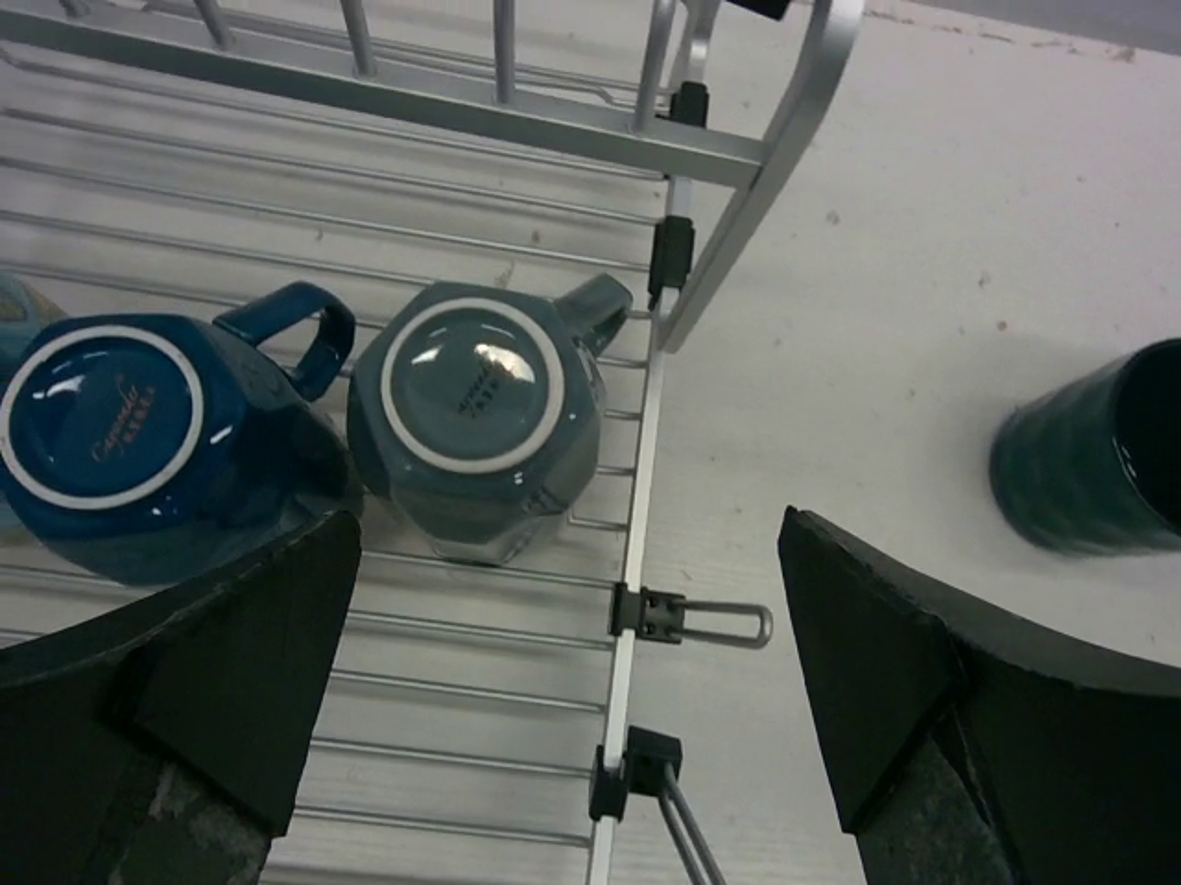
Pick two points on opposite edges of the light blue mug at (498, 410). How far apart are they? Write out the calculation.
True size ≈ 6.6 cm
Edges: (354, 379), (599, 432)
Apparent size = sqrt((599 - 354)^2 + (432 - 379)^2) = 251 px
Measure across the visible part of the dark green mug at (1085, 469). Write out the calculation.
True size ≈ 8.2 cm
Edges: (1085, 377), (1085, 554)
Apparent size = 554 - 377 = 177 px
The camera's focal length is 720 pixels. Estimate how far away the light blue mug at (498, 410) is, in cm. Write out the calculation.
Distance = focal length * true size / apparent size = 720 * 6.6 / 251 = 18.9 cm
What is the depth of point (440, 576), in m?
0.323
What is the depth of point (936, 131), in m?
0.413
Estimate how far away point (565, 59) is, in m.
0.397
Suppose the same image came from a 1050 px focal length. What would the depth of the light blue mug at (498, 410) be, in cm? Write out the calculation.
Distance = focal length * true size / apparent size = 1050 * 6.6 / 251 = 27.6 cm
